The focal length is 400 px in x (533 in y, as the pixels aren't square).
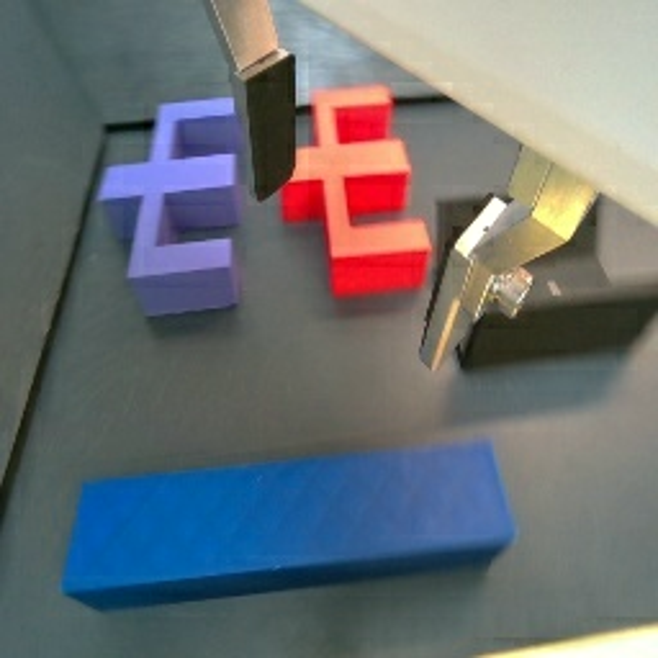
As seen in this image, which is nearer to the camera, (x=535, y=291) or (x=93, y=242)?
(x=535, y=291)

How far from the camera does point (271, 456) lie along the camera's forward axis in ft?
0.773

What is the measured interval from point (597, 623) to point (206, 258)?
0.264 meters

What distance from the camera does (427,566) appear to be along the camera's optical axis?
7.71 inches

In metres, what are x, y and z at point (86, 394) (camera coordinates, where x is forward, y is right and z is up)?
(0.255, -0.150, -0.030)

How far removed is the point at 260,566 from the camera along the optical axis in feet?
0.570

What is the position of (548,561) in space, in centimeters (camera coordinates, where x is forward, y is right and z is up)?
(20.8, 11.8, -9.0)

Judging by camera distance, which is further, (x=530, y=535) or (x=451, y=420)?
(x=451, y=420)

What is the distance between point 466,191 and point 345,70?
0.149m

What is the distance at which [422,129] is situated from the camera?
0.379 metres

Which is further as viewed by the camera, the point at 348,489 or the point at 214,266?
the point at 214,266

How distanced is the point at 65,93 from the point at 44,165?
7.3 cm

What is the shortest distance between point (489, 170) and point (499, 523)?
9.86 inches

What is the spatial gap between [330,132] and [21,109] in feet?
0.796

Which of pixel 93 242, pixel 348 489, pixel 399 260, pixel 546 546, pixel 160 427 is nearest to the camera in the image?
pixel 348 489

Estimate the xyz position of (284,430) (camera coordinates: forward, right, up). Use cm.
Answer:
(24.3, -2.2, -4.5)

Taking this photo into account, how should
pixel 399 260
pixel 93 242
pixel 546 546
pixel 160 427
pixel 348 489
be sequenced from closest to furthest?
pixel 348 489, pixel 546 546, pixel 160 427, pixel 399 260, pixel 93 242

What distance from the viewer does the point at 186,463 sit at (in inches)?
9.21

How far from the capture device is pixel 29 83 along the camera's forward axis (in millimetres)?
325

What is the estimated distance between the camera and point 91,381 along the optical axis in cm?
26.0

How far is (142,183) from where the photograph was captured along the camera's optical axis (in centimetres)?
30.2

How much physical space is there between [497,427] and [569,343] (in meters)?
0.063

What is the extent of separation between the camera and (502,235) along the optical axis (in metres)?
0.108
